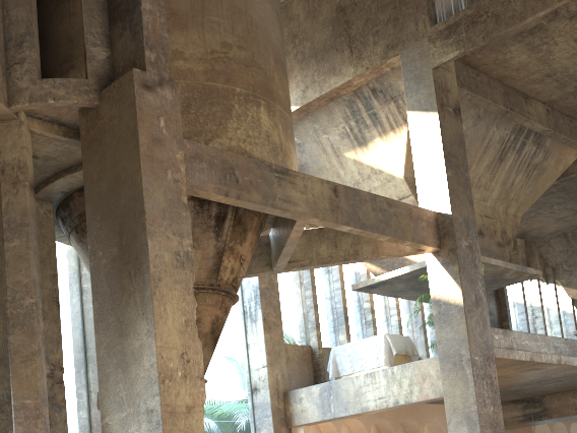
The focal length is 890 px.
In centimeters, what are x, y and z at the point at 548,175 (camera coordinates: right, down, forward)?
(583, -86, 2100)

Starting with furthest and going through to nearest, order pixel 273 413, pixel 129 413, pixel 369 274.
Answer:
pixel 369 274
pixel 273 413
pixel 129 413

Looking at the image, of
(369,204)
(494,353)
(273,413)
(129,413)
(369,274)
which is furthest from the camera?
(369,274)

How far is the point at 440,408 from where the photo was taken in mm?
20755

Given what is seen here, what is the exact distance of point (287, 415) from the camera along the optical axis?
57.1 ft

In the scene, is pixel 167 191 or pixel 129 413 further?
pixel 167 191

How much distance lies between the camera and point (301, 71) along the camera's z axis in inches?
717

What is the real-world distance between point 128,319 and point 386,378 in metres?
7.56

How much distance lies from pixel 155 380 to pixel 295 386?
9.38 metres

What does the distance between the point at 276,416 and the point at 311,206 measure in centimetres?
590

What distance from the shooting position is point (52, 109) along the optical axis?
34.8 feet

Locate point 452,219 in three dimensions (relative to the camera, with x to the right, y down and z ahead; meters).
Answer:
(2.69, 0.07, 15.11)

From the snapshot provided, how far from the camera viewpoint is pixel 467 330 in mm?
14491

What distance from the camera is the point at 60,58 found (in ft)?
41.6

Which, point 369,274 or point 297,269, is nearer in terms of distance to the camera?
point 297,269

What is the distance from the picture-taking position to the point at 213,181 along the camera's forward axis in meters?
11.7

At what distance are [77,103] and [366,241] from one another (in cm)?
639

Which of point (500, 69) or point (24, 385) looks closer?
point (24, 385)

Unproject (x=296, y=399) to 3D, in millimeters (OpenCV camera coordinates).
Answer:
(165, 3578, 17322)

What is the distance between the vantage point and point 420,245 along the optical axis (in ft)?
48.5

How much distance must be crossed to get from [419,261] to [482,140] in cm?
274

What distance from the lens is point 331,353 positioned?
697 inches

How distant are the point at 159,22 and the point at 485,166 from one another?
10.5 m
